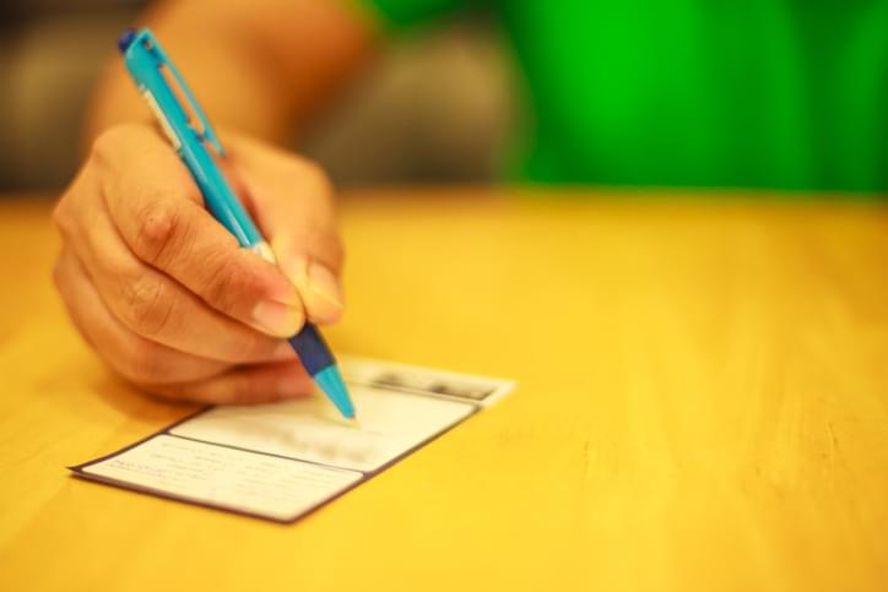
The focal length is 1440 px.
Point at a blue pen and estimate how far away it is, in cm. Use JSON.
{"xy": [217, 186], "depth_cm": 41.9}
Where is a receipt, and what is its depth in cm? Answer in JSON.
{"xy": [296, 444], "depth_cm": 39.3}
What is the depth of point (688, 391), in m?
0.428
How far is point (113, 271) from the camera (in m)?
0.414
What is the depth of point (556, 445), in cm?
39.1
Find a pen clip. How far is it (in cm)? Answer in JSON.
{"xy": [189, 97], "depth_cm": 44.3}
